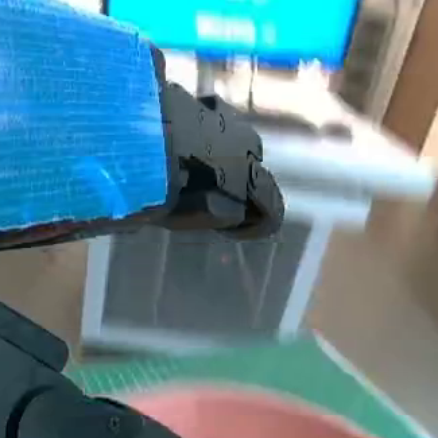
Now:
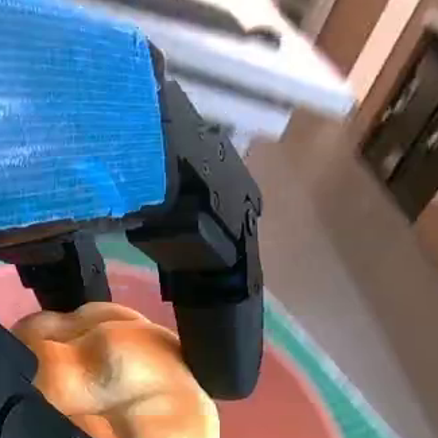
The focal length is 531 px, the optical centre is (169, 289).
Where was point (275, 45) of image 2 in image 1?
[347, 138]
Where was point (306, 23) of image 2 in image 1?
[369, 110]
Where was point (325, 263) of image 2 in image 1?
[428, 343]
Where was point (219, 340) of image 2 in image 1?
moved
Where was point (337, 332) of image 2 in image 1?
out of view
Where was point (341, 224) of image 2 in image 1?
out of view
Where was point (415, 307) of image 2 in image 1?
out of view
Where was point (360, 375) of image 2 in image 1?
out of view
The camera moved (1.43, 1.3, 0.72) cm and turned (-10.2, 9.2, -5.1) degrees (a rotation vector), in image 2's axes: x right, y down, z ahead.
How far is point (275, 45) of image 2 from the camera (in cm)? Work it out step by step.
Match in image 1: (347, 138)
Lens distortion: small
Without the rotation = (347, 138) rotated by (10.2, -9.2, 5.1) degrees = (282, 52)
Parallax in x = 282 − 275 = 7 px, too small to triangulate
Depth ≈ 102.6 cm
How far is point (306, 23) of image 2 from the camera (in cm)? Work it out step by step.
Match in image 1: (369, 110)
Lens distortion: small
Without the rotation = (369, 110) rotated by (10.2, -9.2, 5.1) degrees = (307, 25)
Parallax in y = 25 − 23 = 2 px, too small to triangulate
Depth ≈ 344.8 cm
